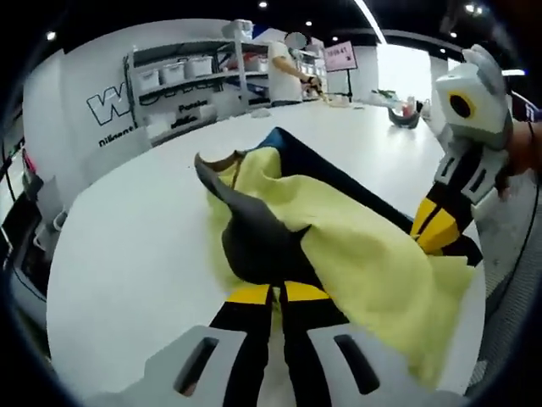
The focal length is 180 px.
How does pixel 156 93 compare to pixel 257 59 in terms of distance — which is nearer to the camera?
pixel 156 93

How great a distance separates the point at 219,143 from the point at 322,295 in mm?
553

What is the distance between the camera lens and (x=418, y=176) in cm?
26.2

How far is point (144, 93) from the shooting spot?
49.16 inches

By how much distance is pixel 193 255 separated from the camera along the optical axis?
0.581 feet

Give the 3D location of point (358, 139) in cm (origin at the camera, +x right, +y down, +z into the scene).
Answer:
(24.0, -18.2, 45.1)

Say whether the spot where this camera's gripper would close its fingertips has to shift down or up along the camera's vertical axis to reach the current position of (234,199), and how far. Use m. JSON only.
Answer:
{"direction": "up", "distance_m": 0.053}

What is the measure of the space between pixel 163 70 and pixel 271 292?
234.3cm

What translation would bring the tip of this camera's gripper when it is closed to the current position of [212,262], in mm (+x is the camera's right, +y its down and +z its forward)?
(-60, 10, 44)

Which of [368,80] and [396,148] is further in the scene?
[368,80]

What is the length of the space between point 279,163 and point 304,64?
4284 millimetres

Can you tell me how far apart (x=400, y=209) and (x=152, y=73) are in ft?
7.671

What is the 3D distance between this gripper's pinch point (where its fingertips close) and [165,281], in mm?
118

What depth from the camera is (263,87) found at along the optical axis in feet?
10.199

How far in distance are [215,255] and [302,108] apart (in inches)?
47.20

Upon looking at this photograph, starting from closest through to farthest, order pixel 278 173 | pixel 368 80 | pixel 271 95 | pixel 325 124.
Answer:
1. pixel 278 173
2. pixel 325 124
3. pixel 271 95
4. pixel 368 80

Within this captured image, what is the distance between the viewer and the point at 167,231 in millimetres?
214

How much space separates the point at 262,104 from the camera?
2.492 m

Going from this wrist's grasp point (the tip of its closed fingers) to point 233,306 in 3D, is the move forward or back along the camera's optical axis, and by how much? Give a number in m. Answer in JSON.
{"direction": "back", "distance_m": 0.049}

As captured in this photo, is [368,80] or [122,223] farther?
[368,80]

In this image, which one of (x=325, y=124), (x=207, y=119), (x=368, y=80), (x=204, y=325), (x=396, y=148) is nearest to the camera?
(x=204, y=325)

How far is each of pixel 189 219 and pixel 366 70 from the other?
5.839m

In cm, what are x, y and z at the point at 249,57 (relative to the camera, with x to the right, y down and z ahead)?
(-45.3, -260.9, 241.3)

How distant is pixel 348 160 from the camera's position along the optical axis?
33.5 cm

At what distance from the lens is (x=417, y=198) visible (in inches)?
8.34

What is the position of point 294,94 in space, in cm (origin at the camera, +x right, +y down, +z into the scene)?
(18.0, -99.5, 143.0)

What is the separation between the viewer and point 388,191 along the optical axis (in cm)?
23.6
